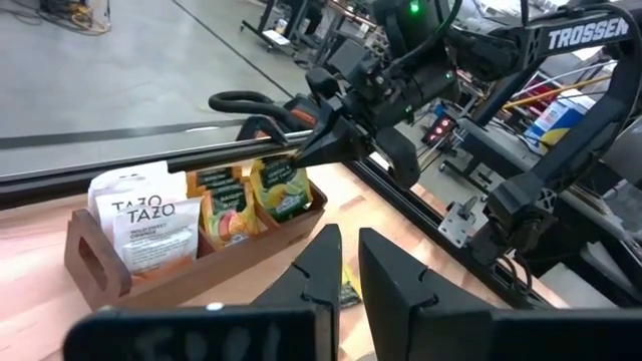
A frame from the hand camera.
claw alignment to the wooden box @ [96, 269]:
17.6 cm to the left / 8.3 cm down
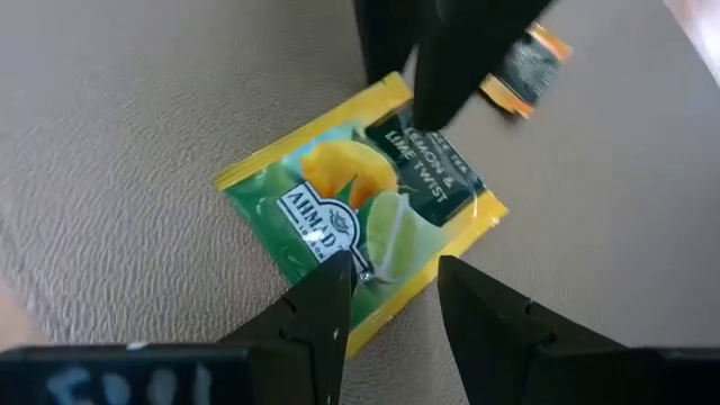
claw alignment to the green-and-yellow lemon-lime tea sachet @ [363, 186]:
1.0 cm to the left / 2.6 cm up
